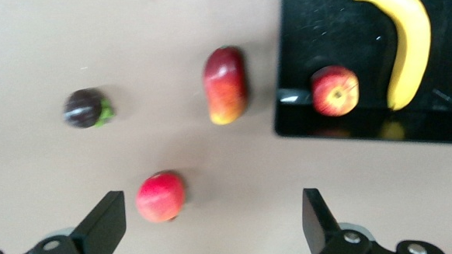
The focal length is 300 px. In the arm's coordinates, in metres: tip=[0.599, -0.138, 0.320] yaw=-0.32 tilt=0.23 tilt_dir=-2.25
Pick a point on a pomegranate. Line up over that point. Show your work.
Pomegranate: at (161, 196)
Spot straight below the gripper: (244, 63)
Gap right in the image ≈ -0.136 m
Gap up in the image ≈ -0.218 m
Image right, in the arm's axes = (cos(yaw), sin(yaw)) = (cos(-0.32), sin(-0.32)) = (0.949, -0.315)
Image up, in the arm's axes = (-sin(yaw), cos(yaw)) = (0.315, 0.949)
Move = gap right × image right + gap up × image up = -0.136 × (0.949, -0.315) + (-0.218) × (0.315, 0.949) = (-0.198, -0.164) m
Goal = tip + move = (0.599, -0.138) + (-0.198, -0.164) = (0.401, -0.302) m
Distance to move = √((-0.198)² + (-0.164)²) = 0.257 m
Lined up before the move (within 0.02 m)? 0.257 ≥ 0.02, so no
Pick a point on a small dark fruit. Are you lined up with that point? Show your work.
Small dark fruit: at (87, 108)
Spot straight below the gripper: (244, 63)
Gap right in the image ≈ -0.246 m
Gap up in the image ≈ -0.068 m
Image right, in the arm's axes = (cos(yaw), sin(yaw)) = (cos(-0.32), sin(-0.32)) = (0.949, -0.315)
Image up, in the arm's axes = (-sin(yaw), cos(yaw)) = (0.315, 0.949)
Move = gap right × image right + gap up × image up = -0.246 × (0.949, -0.315) + (-0.068) × (0.315, 0.949) = (-0.255, 0.013) m
Goal = tip + move = (0.599, -0.138) + (-0.255, 0.013) = (0.344, -0.125) m
Distance to move = √((-0.255)² + 0.013²) = 0.255 m
Lined up (within 0.02 m)? 0.255 ≥ 0.02, so no
